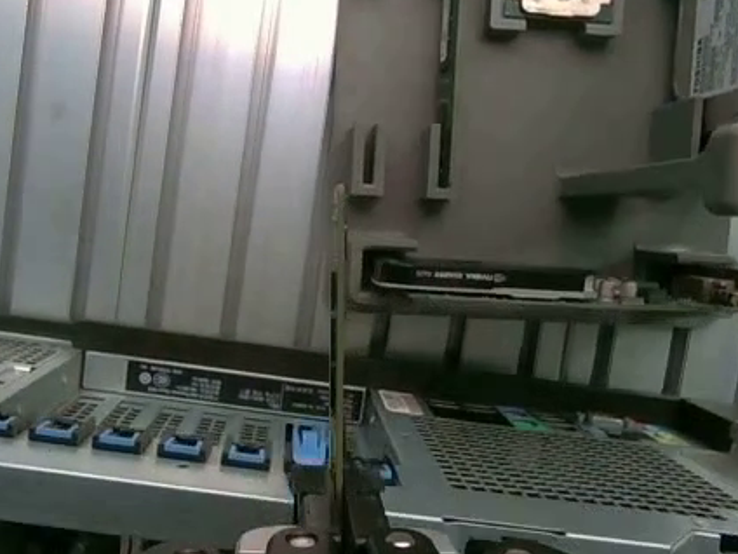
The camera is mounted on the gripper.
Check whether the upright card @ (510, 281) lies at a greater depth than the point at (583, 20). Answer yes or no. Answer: No.
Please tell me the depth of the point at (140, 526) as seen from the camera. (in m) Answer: The distance between the lens and the point at (140, 526) is 0.189 meters.
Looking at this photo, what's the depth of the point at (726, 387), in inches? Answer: The camera sees the point at (726, 387) at a depth of 15.2 inches.
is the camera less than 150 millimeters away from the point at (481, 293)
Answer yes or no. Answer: No.
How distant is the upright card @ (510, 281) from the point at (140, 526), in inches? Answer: The upright card @ (510, 281) lies at a distance from the point at (140, 526) of about 6.7 inches.
